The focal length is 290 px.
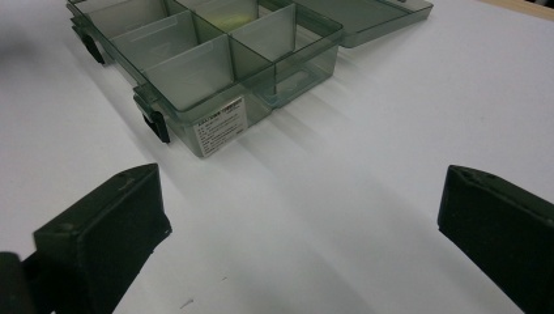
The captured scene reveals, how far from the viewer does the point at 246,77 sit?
0.529 feet

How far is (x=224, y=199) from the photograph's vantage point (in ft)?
0.529

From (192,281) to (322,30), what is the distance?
18.6 centimetres

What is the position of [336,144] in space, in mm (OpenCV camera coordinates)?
(39, -8, 185)

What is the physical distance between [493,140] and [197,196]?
190 mm

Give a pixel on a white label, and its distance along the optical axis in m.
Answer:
(224, 127), 0.172 m

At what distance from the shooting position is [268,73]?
0.169m

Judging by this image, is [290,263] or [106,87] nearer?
[290,263]

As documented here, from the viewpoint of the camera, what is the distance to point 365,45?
25.4 centimetres

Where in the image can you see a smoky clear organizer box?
(216, 67)

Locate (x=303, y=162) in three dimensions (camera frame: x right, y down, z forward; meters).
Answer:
(0.017, 0.004, 0.176)

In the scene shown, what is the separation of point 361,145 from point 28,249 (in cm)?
19.1

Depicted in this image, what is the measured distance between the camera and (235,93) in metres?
0.161

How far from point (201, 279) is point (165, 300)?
0.71 inches

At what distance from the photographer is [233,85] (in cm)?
15.6

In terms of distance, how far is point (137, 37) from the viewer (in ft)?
0.653

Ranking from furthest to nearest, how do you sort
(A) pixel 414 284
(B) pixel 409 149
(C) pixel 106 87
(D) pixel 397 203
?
(C) pixel 106 87
(B) pixel 409 149
(D) pixel 397 203
(A) pixel 414 284

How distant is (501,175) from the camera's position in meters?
0.167

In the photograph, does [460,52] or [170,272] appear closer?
[170,272]
